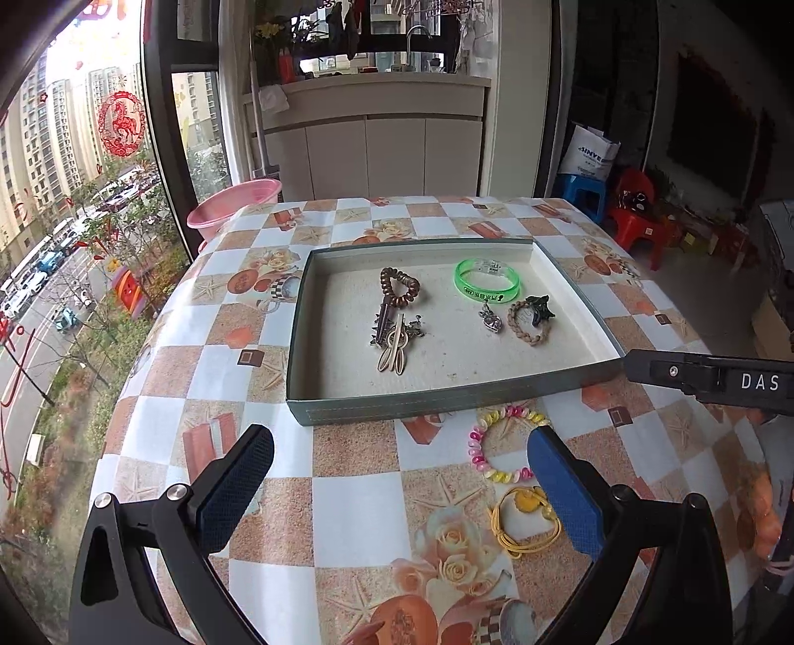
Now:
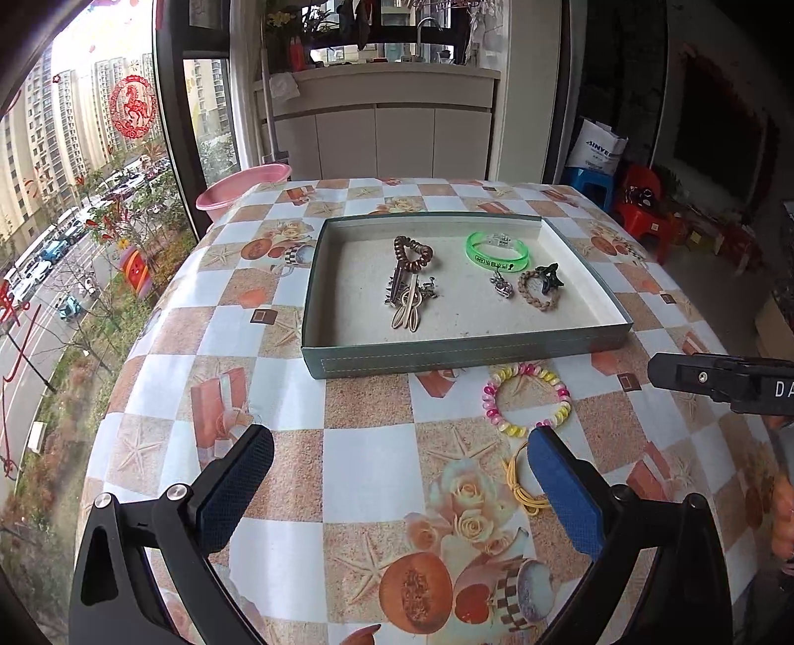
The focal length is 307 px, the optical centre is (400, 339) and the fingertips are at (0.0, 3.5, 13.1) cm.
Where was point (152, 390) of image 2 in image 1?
[145, 433]
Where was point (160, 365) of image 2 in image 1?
[151, 408]
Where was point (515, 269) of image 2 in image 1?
[505, 300]
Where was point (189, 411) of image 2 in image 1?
[183, 457]
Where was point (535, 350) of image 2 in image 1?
[523, 391]
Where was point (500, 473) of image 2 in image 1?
[485, 519]
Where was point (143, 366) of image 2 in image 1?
[135, 407]
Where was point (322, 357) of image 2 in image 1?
[308, 408]
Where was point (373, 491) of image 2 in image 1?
[362, 537]
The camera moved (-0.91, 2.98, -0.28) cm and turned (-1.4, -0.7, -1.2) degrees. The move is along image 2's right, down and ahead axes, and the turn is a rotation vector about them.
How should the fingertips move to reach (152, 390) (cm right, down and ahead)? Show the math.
Same point in image 1: (145, 433)
Lens distortion: too large to triangulate
Estimated depth: about 20.2 cm
Right of the camera: about -21.9 cm
Down from the camera: about 4.5 cm
Offset = (right, down, depth) - fingertips = (-21.9, 4.5, 20.2) - (0.0, 3.5, 13.1) = (-21.9, 1.0, 7.1) cm
Between the fingers? no
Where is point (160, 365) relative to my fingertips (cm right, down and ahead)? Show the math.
Same point in image 1: (151, 408)
Lens distortion: too large to triangulate
Estimated depth: about 22.0 cm
Right of the camera: about -22.4 cm
Down from the camera: about 2.4 cm
Offset = (right, down, depth) - fingertips = (-22.4, 2.4, 22.0) - (0.0, 3.5, 13.1) = (-22.4, -1.1, 8.9) cm
Between the fingers? no
